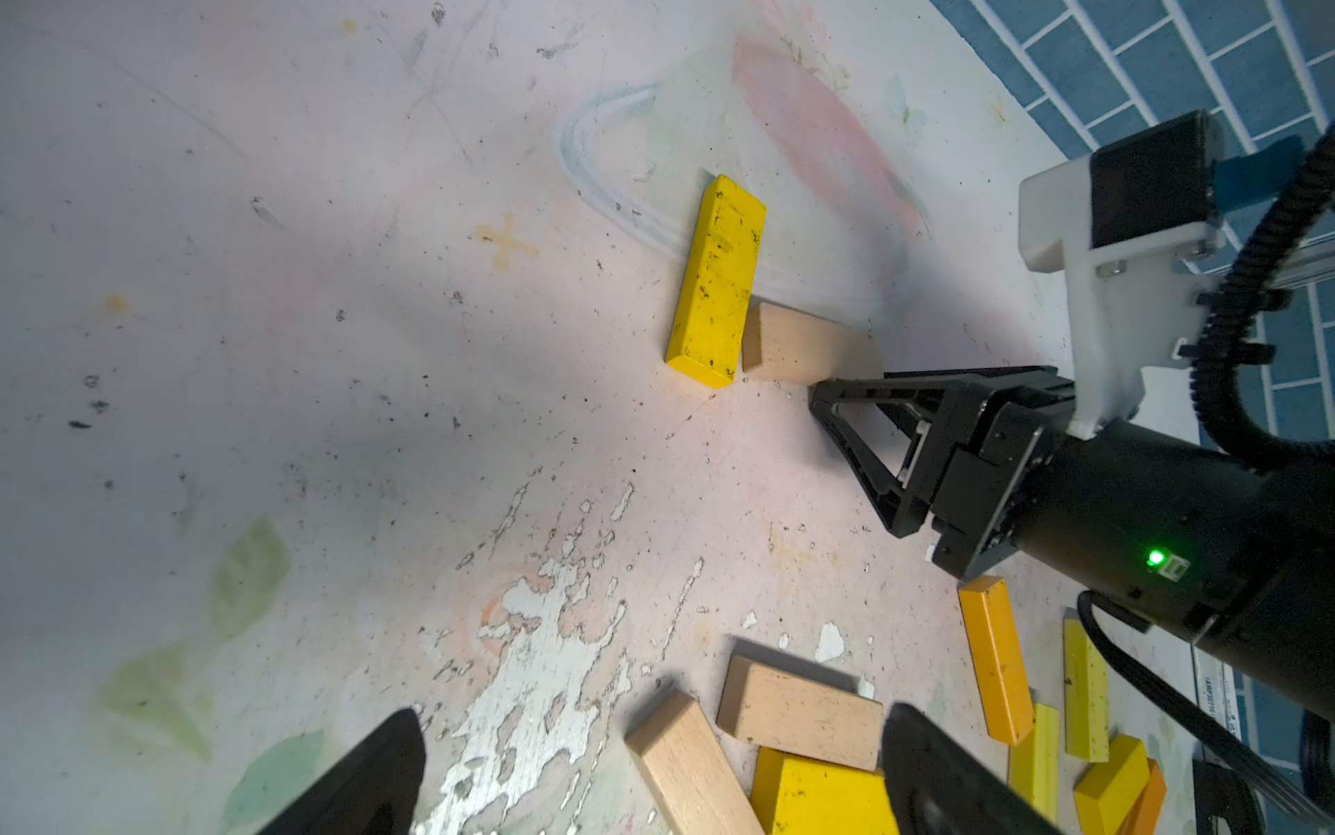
Operator: Give your best guess for how wide the yellow block at column 711, row 305 is. Measure in centimeters.
Robot: 3.3 cm or so.
Operator: What's the camera's distance to the yellow block at column 711, row 305 (centimeters)?
Robot: I'd estimate 20.9 cm.
Operator: What would a ruler say the yellow block at column 711, row 305 is, lengthwise (centimeters)?
Robot: I make the yellow block at column 711, row 305 about 9.3 cm.
